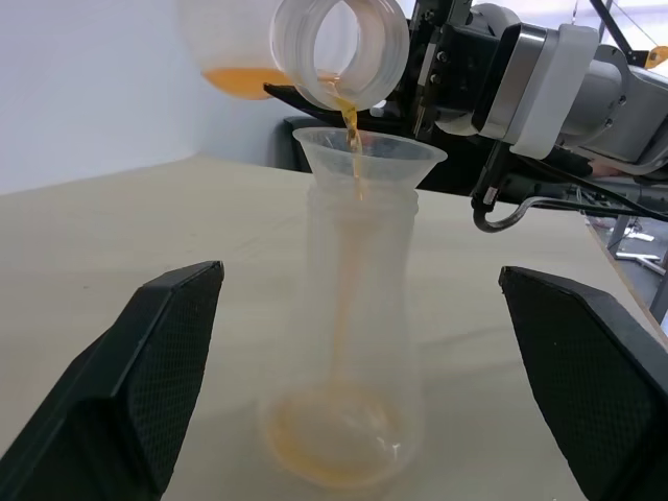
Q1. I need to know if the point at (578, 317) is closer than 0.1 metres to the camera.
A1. Yes.

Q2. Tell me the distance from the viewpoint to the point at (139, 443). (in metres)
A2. About 0.062 metres from the camera.

